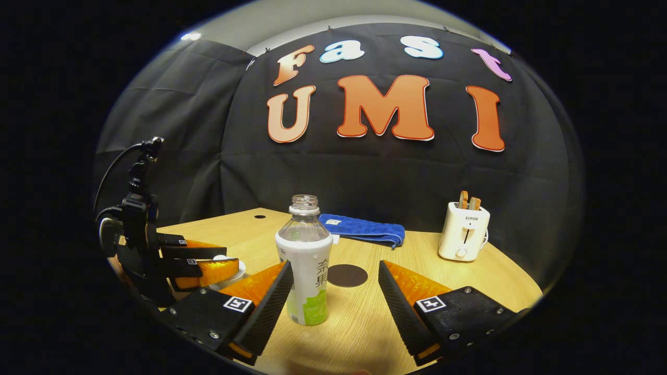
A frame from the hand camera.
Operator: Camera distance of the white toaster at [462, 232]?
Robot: roughly 0.333 m
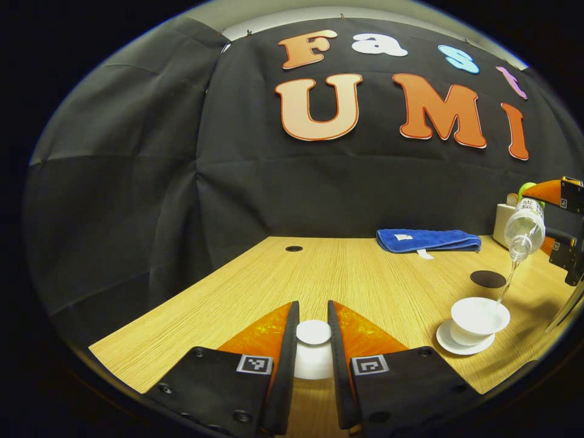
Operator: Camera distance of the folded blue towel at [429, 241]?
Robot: roughly 0.510 m
